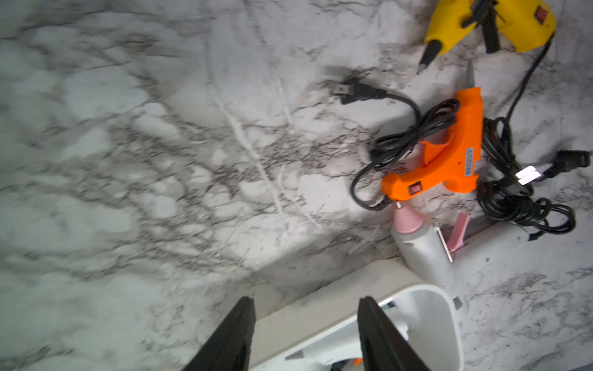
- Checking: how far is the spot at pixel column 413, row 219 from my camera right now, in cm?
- 21.0 cm
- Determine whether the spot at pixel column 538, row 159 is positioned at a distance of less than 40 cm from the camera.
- yep
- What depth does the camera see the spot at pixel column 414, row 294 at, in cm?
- 24.8 cm
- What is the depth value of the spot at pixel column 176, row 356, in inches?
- 9.0 in
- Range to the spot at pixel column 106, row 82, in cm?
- 16.1 cm
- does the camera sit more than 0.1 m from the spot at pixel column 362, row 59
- yep
